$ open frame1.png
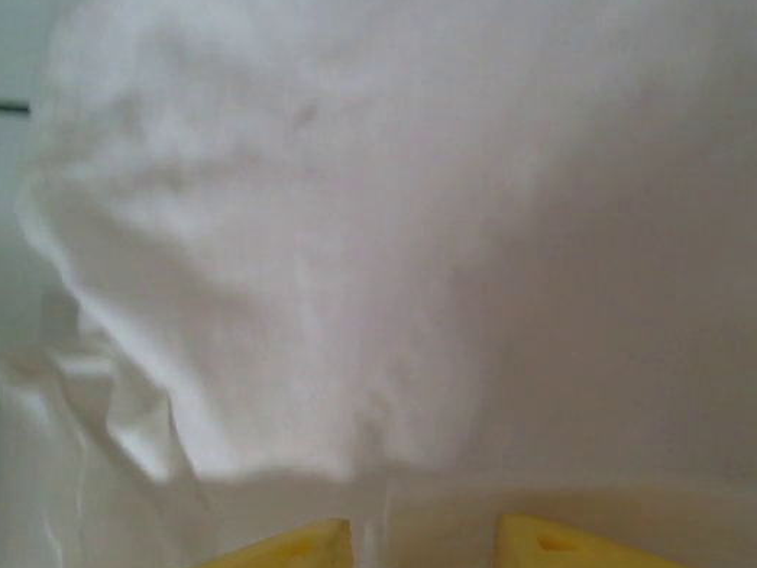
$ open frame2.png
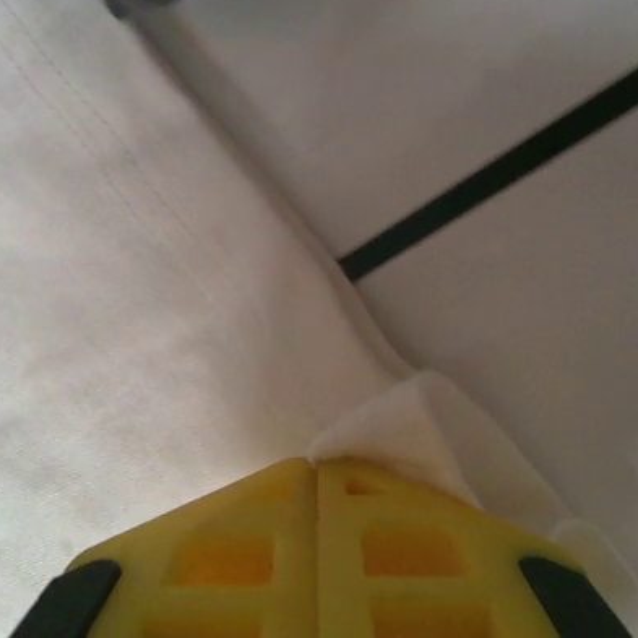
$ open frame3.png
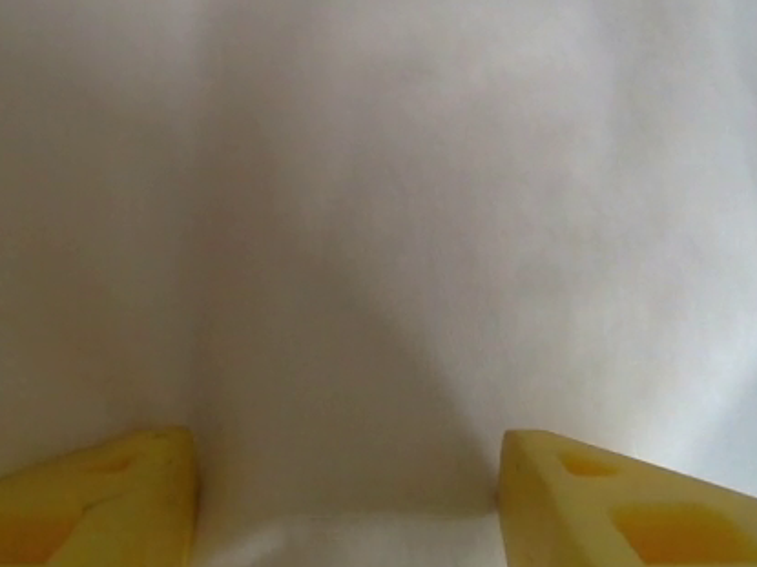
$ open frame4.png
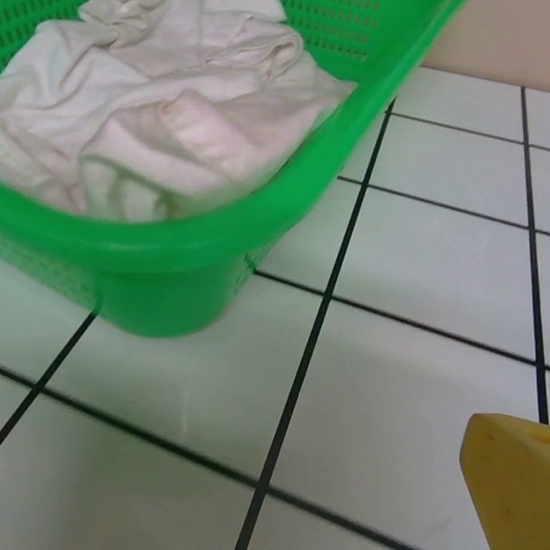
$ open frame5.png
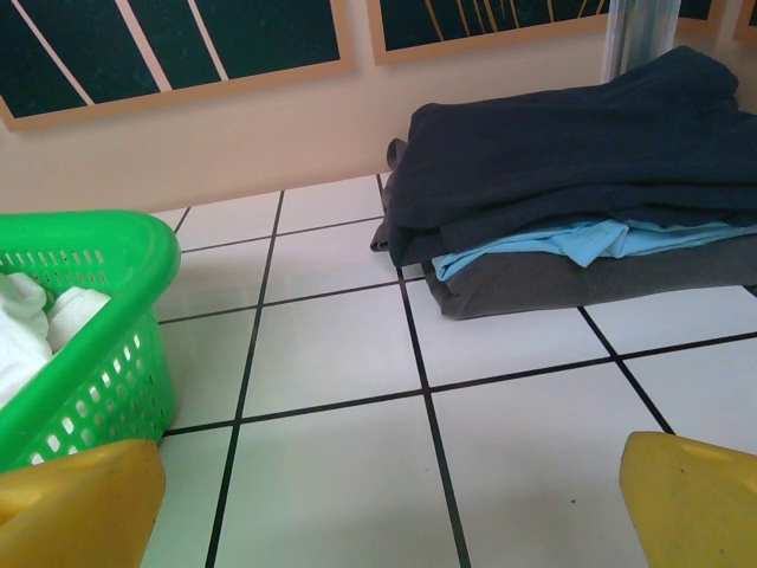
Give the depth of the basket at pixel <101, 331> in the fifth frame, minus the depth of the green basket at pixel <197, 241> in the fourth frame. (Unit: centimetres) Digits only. 3.4
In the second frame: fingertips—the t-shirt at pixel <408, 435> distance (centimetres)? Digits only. 1.6
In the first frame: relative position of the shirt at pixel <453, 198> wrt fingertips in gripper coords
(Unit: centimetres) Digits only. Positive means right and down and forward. 0.8, -4.2, 6.3
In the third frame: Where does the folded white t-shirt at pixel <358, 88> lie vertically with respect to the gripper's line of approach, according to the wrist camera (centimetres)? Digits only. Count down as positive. -3.4
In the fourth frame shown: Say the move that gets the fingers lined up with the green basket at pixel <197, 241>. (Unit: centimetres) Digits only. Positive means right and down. -0.7, -2.2
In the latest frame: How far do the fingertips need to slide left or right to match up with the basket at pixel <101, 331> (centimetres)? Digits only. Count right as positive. -9.7
